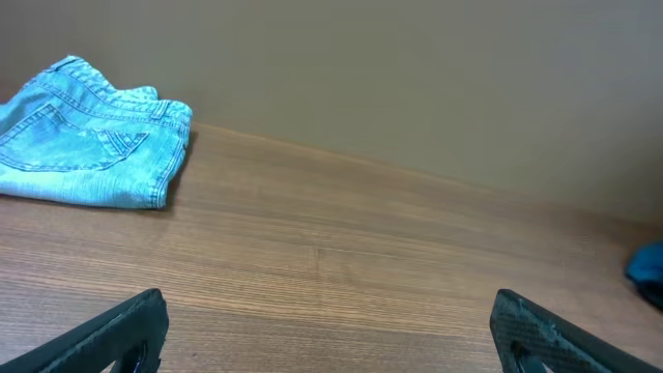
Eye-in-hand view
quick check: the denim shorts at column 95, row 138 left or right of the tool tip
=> left
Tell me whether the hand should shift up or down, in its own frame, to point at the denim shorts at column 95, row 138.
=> down
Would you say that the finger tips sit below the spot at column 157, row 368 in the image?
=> no
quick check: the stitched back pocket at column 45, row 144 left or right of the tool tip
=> left
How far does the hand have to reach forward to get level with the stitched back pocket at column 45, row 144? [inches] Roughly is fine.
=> 11 inches
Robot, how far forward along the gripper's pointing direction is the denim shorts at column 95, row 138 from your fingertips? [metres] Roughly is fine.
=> 0.33 metres
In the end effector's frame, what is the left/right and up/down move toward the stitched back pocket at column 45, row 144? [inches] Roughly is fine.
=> left: 13 inches, down: 2 inches
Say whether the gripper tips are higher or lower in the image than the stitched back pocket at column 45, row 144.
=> lower
